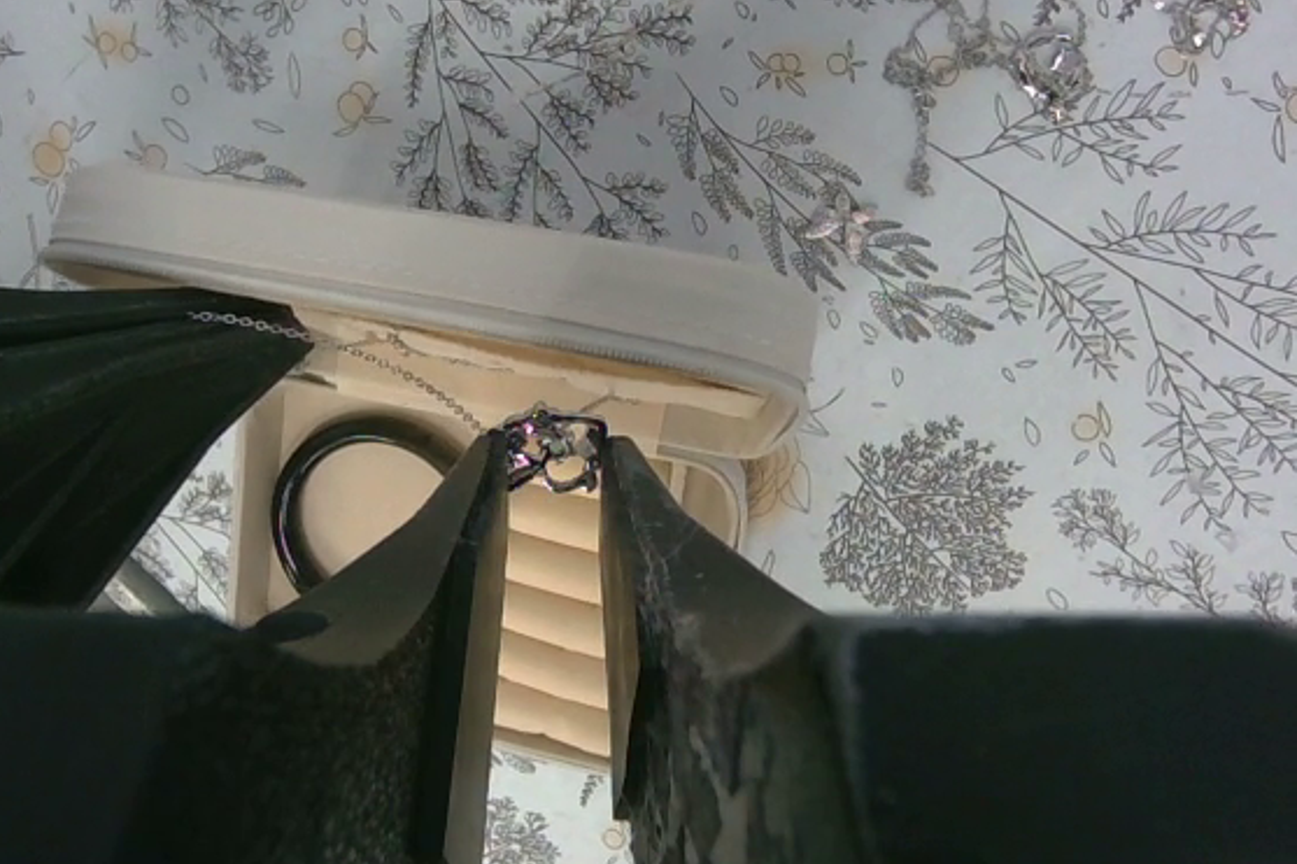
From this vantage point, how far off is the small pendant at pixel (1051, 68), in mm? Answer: 238mm.
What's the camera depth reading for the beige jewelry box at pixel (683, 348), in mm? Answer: Looks like 156mm.
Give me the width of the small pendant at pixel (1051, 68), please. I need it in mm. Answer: I'd put it at 22mm.
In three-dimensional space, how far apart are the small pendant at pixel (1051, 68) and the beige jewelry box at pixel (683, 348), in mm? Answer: Best guess: 154mm.
